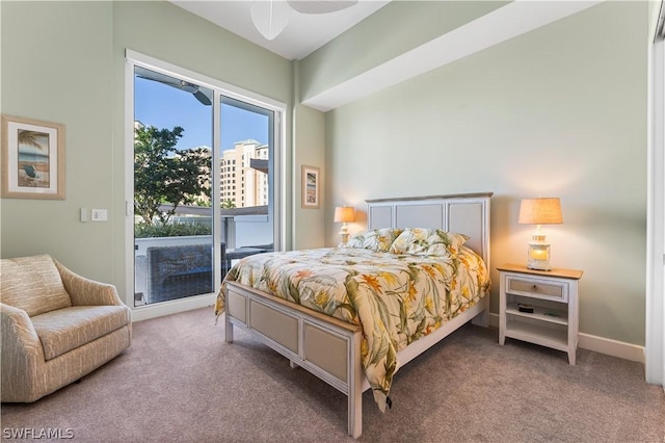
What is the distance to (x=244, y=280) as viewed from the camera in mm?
2545

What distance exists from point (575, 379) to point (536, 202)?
1.35 m

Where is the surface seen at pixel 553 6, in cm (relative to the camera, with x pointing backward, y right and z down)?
(-252, 194, -188)

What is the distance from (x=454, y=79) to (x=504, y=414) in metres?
3.31

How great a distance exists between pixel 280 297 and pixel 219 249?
6.94ft

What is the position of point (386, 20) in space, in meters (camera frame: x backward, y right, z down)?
(-3.39, 0.63, -2.37)

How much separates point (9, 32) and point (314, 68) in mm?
3215

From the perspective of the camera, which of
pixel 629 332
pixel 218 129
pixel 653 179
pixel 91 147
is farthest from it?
pixel 218 129

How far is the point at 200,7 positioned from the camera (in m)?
3.46

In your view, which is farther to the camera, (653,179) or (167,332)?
(167,332)

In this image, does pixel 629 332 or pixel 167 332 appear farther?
pixel 167 332

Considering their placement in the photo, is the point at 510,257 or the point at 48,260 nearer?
the point at 48,260

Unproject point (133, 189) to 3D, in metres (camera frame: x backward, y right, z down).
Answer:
(-3.21, -2.22, -0.35)

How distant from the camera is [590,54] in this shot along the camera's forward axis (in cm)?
252

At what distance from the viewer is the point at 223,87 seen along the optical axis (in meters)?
3.86

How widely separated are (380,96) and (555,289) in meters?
3.19

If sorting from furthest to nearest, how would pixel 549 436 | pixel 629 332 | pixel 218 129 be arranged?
pixel 218 129 → pixel 629 332 → pixel 549 436

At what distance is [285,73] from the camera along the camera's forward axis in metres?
4.59

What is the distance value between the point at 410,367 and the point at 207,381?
1509mm

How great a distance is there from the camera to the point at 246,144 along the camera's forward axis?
14.2 ft

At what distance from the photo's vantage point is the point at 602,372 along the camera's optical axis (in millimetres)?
2148

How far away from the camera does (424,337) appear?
207 centimetres

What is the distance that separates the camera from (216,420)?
165 cm
